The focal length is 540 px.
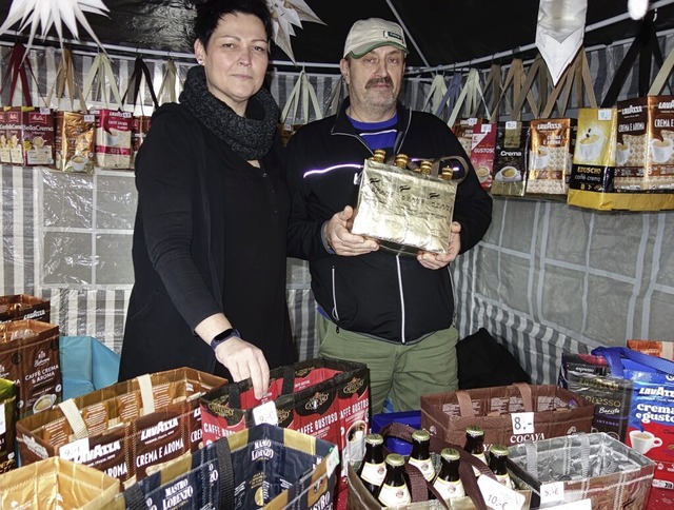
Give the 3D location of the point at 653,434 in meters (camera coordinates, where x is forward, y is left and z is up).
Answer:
(1.29, -0.76, -0.43)

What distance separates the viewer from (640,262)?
2.03 meters

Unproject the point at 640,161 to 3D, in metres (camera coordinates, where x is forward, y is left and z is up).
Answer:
(1.63, -0.92, 0.28)

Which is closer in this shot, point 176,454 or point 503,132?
point 176,454

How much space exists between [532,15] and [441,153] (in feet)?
2.26

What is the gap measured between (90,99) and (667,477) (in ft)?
9.87

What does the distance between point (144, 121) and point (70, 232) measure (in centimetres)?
76

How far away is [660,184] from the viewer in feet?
5.30

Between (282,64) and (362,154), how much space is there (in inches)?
56.4

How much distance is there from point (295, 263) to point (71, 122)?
145 centimetres

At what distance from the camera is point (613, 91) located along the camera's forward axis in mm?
1798

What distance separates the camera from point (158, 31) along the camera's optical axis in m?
2.58

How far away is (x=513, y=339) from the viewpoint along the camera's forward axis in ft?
9.03

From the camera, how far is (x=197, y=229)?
1.25m

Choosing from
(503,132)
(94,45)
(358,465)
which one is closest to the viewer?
(358,465)

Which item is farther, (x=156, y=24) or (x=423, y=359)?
(x=156, y=24)

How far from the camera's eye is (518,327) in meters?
2.72

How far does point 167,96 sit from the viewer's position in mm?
2941

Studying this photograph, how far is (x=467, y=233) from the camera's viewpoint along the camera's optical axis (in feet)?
5.49

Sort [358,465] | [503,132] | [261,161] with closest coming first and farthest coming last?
[358,465] → [261,161] → [503,132]

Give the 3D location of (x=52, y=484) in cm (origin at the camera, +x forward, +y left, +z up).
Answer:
(81, 43, -34)

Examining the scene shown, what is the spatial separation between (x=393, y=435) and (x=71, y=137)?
2.44 metres

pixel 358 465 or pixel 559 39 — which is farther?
pixel 559 39
